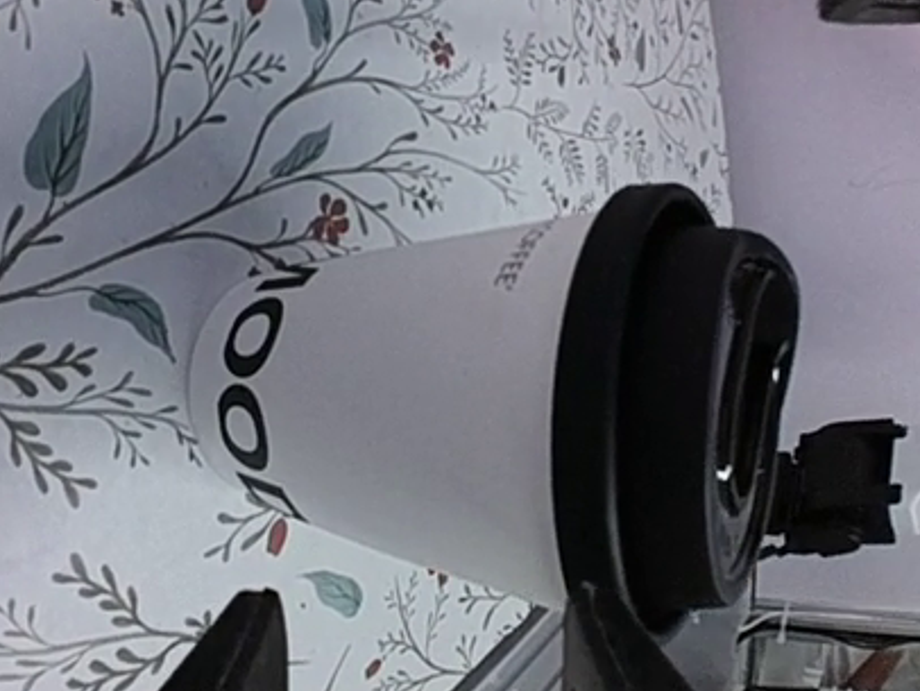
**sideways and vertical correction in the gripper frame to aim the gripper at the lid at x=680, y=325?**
3.7 cm right, then 2.8 cm up

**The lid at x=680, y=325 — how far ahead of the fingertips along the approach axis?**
about 3.0 cm

